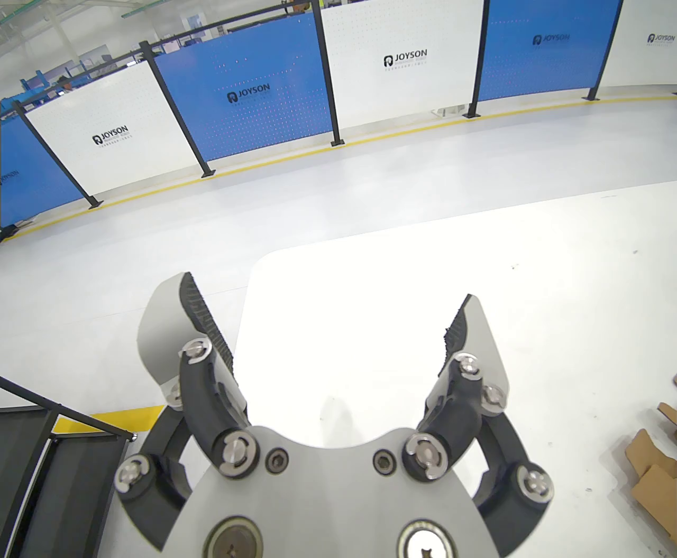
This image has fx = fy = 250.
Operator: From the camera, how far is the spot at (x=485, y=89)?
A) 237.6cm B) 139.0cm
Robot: A)
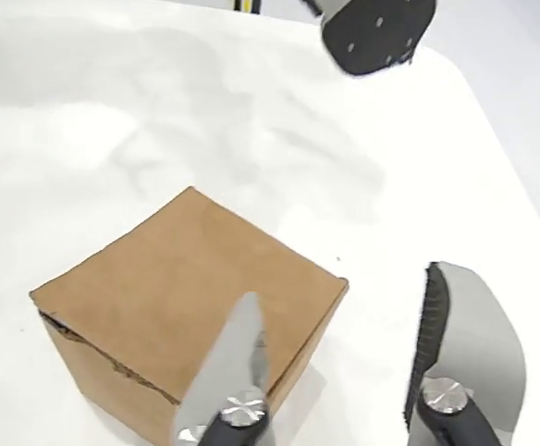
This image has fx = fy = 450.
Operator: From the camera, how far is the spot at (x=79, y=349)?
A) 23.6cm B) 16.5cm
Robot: B)
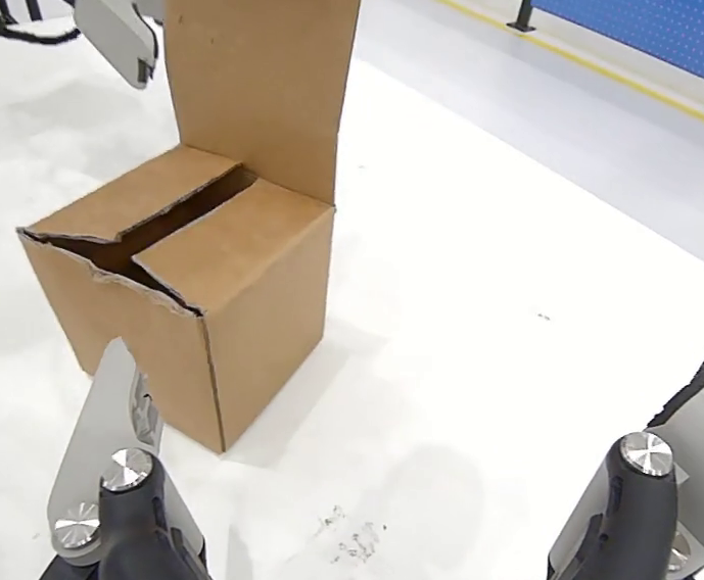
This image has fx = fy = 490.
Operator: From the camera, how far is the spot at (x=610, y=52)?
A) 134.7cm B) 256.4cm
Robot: B)
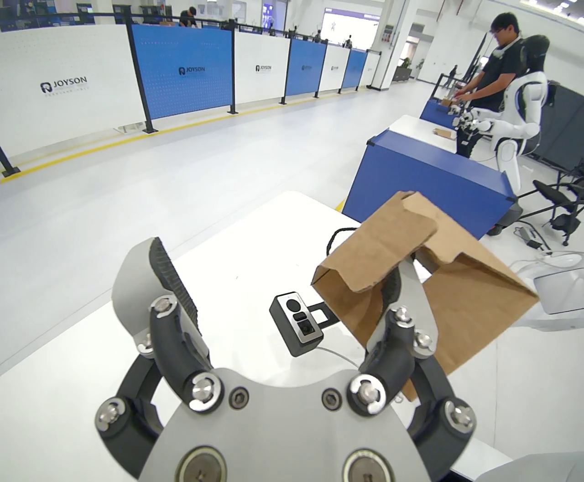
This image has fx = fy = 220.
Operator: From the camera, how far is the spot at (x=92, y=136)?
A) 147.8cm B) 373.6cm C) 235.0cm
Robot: C)
